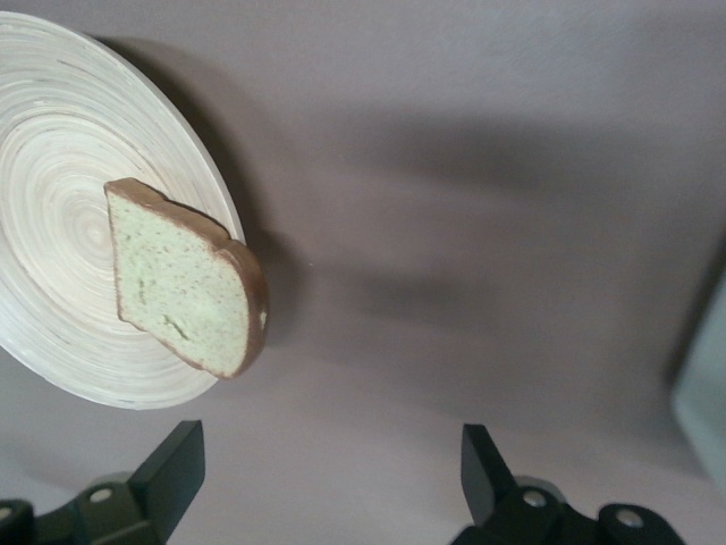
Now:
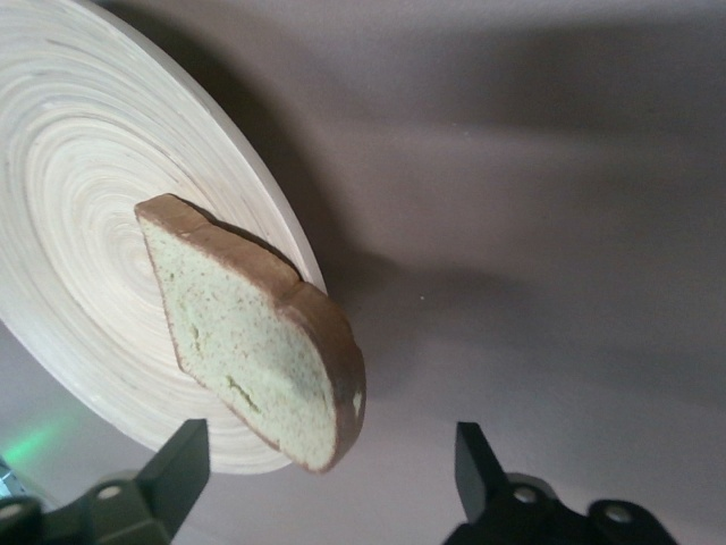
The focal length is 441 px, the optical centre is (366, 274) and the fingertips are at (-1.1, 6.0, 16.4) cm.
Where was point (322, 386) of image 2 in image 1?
[241, 305]
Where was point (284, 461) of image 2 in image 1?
[203, 388]
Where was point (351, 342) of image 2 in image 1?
[261, 277]
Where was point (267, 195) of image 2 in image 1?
[213, 180]
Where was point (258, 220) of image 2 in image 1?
[202, 198]
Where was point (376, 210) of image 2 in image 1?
[283, 202]
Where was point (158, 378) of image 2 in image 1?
[91, 334]
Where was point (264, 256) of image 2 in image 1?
[205, 221]
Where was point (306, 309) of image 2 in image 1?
[234, 252]
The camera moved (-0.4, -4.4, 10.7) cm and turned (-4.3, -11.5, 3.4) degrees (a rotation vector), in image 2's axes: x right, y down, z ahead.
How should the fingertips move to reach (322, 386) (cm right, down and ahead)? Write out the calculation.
Same point in image 1: (241, 305)
Lens distortion: small
Corrected for the turn = (241, 305) rotated by (4.3, 11.5, -3.4) degrees = (334, 276)
Disparity in y = 276 − 386 = -110 px
Pixels from centre = 276 − 274 = 2 px
Depth = (focal length × move down − pixels from centre × move ahead) ÷ disparity = (441 × (-4.4) − 2 × 10.7) ÷ (-110) = (-1940.4 − 21.4) ÷ (-110) = -1961.8 ÷ (-110) = 17.8 cm
Right of the camera = (x − centre x) × depth ÷ focal length = (322 − 366) × 17.8 ÷ 441 = -1.8 cm
Down from the camera = (y − centre y) × depth ÷ focal length = (386 − 274) × 17.8 ÷ 441 = 4.5 cm
From the fingertips = (right, down, depth) − fingertips = (-1.8, 4.5, 17.8) − (-1.1, 6.0, 16.4) = (-0.7, -1.5, 1.4) cm
Would closing now pinch that exact spot? no
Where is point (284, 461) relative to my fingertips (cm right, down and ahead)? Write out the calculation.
Same point in image 1: (203, 388)
Lens distortion: small
Corrected for the turn = (203, 388) rotated by (4.3, 11.5, -3.4) degrees = (305, 355)
Disparity in y = 355 − 461 = -106 px
Pixels from centre = 355 − 274 = 81 px
Depth = (focal length × move down − pixels from centre × move ahead) ÷ disparity = (441 × (-4.4) − 81 × 10.7) ÷ (-106) = (-1940.4 − 866.7) ÷ (-106) = -2807.1 ÷ (-106) = 26.5 cm
Right of the camera = (x − centre x) × depth ÷ focal length = (284 − 366) × 26.5 ÷ 441 = -4.9 cm
Down from the camera = (y − centre y) × depth ÷ focal length = (461 − 274) × 26.5 ÷ 441 = 11.2 cm
From the fingertips = (right, down, depth) − fingertips = (-4.9, 11.2, 26.5) − (-1.1, 6.0, 16.4) = (-3.8, 5.2, 10.1) cm
Would closing now pinch that exact spot? no
